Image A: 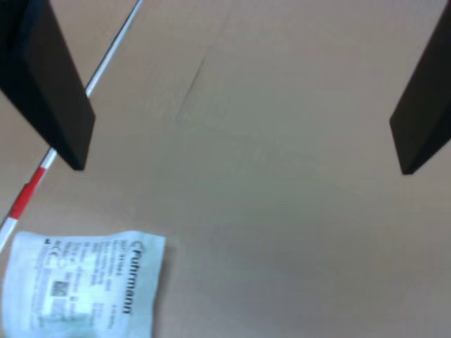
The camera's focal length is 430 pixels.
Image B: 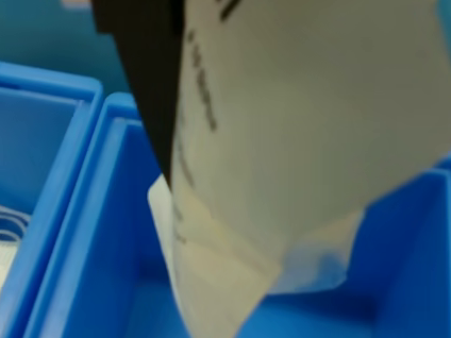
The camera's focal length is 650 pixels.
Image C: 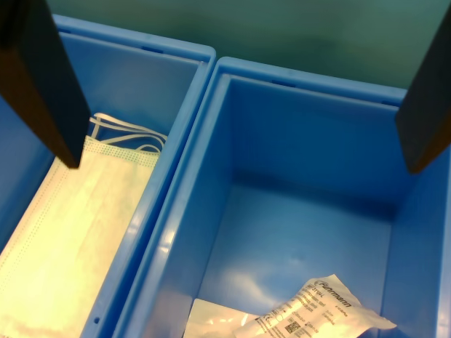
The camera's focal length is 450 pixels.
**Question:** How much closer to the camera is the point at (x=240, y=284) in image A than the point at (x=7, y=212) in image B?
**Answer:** 3.6 in

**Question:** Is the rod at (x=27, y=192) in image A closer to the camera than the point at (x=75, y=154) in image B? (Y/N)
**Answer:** N

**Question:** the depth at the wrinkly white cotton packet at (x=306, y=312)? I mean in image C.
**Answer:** 11.6 in

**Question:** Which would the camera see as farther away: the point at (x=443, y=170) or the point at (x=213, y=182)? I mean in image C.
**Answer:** the point at (x=213, y=182)

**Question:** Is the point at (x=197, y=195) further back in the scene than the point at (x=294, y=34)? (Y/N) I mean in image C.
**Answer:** N

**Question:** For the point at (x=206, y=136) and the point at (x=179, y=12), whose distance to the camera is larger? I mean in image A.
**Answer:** the point at (x=179, y=12)

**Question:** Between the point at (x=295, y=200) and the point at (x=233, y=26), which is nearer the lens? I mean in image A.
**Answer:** the point at (x=295, y=200)

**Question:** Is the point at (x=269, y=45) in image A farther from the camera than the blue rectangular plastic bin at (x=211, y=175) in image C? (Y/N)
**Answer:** Y

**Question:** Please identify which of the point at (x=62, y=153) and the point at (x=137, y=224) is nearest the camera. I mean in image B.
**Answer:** the point at (x=62, y=153)

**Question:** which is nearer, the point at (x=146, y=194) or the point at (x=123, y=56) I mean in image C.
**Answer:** the point at (x=146, y=194)

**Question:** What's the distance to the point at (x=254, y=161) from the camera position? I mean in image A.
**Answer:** 12.5 in

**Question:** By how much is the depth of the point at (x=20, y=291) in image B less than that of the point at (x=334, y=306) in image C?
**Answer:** 2.5 in

